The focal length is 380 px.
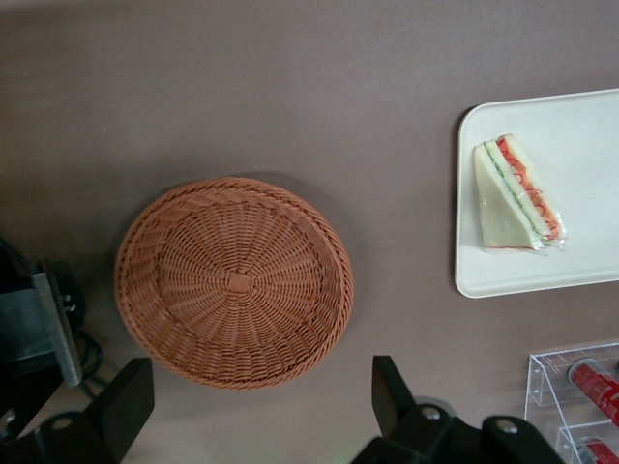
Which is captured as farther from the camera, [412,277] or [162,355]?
[412,277]

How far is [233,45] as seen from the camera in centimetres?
41.9

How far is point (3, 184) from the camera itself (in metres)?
0.46

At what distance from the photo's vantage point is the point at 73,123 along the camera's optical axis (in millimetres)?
437

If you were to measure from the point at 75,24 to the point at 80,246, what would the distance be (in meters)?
0.26

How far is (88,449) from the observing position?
0.08 metres

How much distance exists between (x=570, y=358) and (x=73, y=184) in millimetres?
767

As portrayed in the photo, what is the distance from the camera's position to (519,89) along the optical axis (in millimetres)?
451

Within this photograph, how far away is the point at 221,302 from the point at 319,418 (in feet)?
0.88

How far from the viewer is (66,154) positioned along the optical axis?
449 millimetres

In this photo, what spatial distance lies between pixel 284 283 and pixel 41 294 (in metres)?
0.28

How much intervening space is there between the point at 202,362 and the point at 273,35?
0.43 meters

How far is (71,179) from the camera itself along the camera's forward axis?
459 millimetres

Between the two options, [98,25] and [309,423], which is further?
[309,423]

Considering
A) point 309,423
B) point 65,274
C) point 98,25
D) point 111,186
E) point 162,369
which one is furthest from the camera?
point 309,423

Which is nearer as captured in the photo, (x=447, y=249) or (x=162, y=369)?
(x=447, y=249)

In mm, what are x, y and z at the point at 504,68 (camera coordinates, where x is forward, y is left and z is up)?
(441, -228, 200)

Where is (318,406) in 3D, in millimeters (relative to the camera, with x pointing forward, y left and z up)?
(603, -10, -273)

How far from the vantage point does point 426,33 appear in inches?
16.71

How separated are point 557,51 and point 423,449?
514 mm

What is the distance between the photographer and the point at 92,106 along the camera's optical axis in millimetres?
432

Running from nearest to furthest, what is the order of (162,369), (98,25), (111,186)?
(98,25)
(111,186)
(162,369)

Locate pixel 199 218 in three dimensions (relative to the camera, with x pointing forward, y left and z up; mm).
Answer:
(468, 140, 23)
